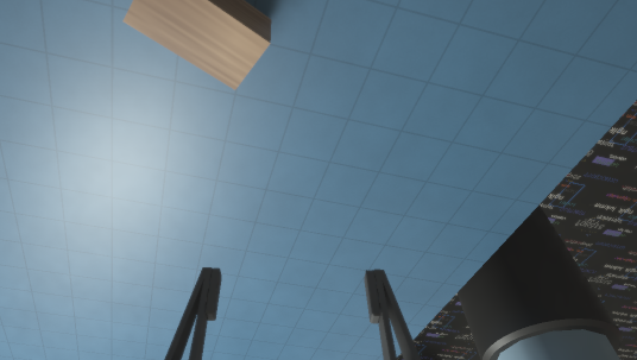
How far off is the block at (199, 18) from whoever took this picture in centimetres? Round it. ~14 centimeters
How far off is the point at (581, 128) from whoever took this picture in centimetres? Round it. ~21 centimeters
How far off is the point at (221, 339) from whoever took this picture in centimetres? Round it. ~32 centimeters
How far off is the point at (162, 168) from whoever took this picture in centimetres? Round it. ~21 centimeters
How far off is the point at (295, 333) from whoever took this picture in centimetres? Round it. ~32 centimeters
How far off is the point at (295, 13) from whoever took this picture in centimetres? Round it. ~16 centimeters
